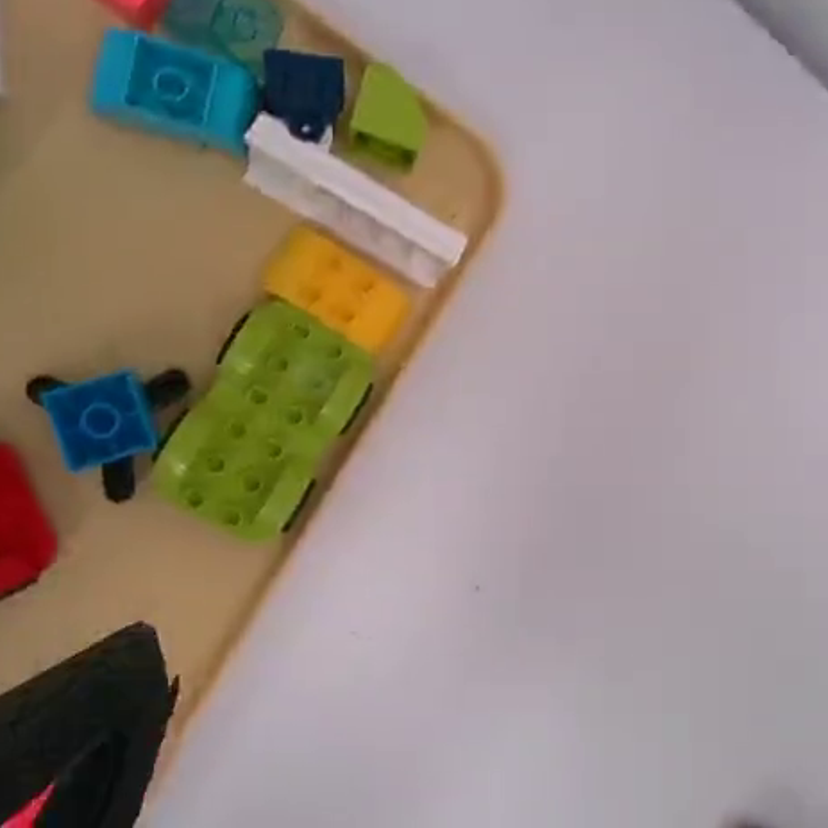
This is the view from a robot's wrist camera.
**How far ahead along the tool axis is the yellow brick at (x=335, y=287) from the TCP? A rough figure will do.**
approx. 23 centimeters

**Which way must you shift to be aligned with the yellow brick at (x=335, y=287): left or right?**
left

